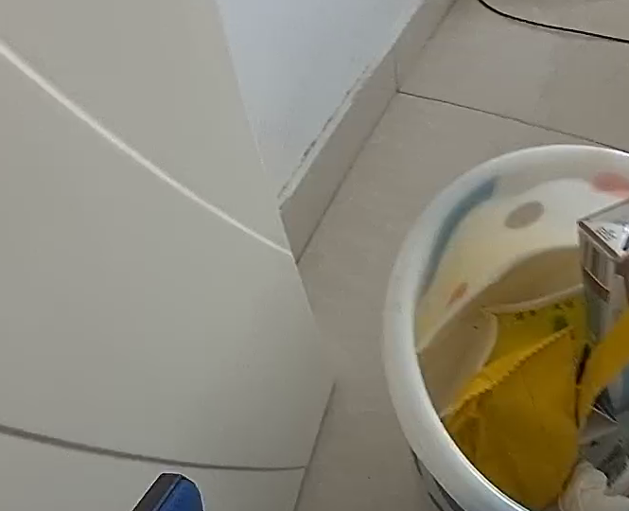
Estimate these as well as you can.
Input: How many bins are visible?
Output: There is one bin.
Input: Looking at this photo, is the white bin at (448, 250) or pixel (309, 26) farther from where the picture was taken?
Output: It's pixel (309, 26).
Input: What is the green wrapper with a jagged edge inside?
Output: The wrapper is yellow, not green; it's in a bin.
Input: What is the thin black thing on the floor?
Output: Cable
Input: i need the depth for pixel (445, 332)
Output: Estimated at 256 mm.
